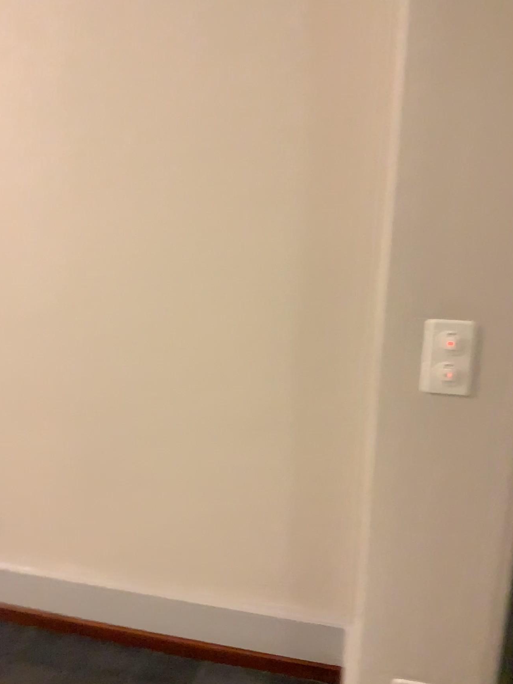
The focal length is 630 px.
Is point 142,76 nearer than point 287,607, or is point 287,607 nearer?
point 142,76

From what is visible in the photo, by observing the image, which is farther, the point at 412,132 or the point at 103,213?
the point at 103,213

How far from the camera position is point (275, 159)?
1.62m

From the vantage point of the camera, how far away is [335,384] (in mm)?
1694

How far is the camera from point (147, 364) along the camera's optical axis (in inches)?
72.1

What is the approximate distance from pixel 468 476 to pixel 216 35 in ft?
3.93

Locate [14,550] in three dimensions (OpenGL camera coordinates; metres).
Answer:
(-0.81, -0.70, -2.11)

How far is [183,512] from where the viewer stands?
76.1 inches

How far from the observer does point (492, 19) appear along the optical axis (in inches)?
40.6

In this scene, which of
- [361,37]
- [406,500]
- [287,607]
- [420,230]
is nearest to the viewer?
[420,230]

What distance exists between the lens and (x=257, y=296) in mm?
1722

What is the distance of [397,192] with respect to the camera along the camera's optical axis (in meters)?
1.22

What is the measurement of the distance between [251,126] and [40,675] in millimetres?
1702

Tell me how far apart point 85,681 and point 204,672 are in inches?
13.9

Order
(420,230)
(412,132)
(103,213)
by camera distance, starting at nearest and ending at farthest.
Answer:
1. (420,230)
2. (412,132)
3. (103,213)

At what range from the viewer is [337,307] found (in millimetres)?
1679

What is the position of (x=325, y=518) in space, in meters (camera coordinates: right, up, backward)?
(0.20, -0.50, -1.79)

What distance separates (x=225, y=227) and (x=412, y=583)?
976 mm

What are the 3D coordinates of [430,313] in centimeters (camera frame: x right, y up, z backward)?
(32, 5, -117)

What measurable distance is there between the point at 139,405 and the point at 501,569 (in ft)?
3.48

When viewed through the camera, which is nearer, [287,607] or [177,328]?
[177,328]

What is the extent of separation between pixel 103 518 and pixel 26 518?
11.2 inches

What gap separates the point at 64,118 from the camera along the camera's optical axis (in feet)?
5.54
